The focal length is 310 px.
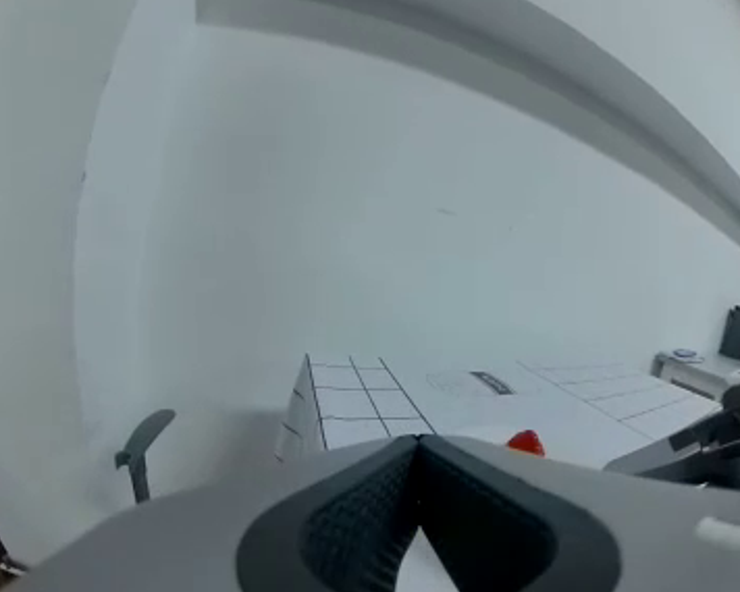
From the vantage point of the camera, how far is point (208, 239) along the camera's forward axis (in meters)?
0.571

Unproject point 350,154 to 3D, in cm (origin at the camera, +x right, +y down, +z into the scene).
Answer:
(-4.4, -27.4, 58.3)

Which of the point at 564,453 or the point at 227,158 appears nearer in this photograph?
the point at 564,453

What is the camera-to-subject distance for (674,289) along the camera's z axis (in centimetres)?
82.2

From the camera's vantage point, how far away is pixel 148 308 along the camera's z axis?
567mm

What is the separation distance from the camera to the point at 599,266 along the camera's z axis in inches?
28.89

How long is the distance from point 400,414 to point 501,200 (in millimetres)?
532

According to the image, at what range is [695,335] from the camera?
2.973 feet

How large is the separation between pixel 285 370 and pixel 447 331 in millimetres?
358

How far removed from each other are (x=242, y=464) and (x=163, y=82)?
30.45 inches

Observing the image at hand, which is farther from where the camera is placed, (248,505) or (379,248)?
(379,248)

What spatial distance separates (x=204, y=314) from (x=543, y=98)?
90.7 centimetres

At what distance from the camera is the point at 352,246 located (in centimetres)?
61.6

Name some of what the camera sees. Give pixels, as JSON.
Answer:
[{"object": "strawberry", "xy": [529, 441]}]

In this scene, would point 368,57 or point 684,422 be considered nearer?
point 684,422

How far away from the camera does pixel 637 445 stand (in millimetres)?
294

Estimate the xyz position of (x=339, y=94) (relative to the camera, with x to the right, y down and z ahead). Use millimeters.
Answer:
(-70, -393, 557)

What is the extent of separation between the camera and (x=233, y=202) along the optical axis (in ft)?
1.856
